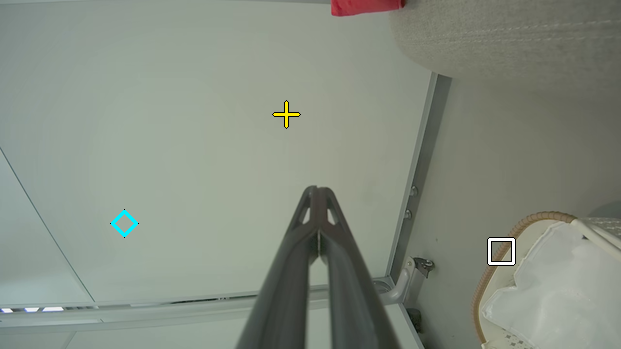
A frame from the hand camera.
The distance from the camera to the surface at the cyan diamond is 75.8 cm.
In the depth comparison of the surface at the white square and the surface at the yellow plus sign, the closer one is the surface at the white square.
